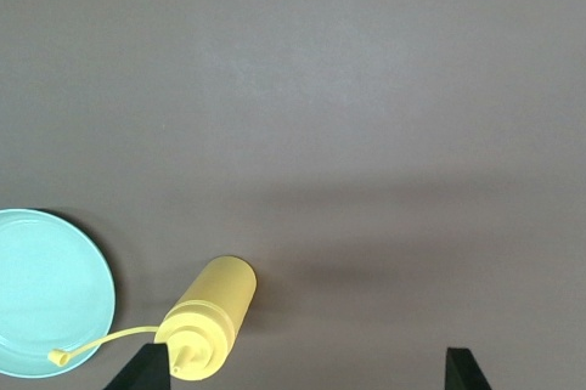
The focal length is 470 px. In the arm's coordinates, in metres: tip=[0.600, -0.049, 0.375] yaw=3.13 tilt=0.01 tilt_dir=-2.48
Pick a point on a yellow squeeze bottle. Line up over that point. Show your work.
Yellow squeeze bottle: pixel (198, 329)
Where the gripper would land: (328, 201)
Error right in the picture ~ -0.108 m
Error up in the picture ~ -0.083 m
Picture right, in the arm's axes = (cos(yaw), sin(yaw)) = (cos(3.13), sin(3.13)) = (-1.000, 0.012)
Picture up, in the arm's axes = (-sin(yaw), cos(yaw)) = (-0.012, -1.000)
Move = error right * picture right + error up * picture up = -0.108 * (-1.000, 0.012) + (-0.083) * (-0.012, -1.000) = (0.109, 0.082) m
Target = tip + move = (0.600, -0.049) + (0.109, 0.082) = (0.709, 0.033) m
Length of the move = sqrt(0.109**2 + 0.082**2) = 0.136 m
Lined up before the move (within 0.02 m)? 0.136 >= 0.02, so no
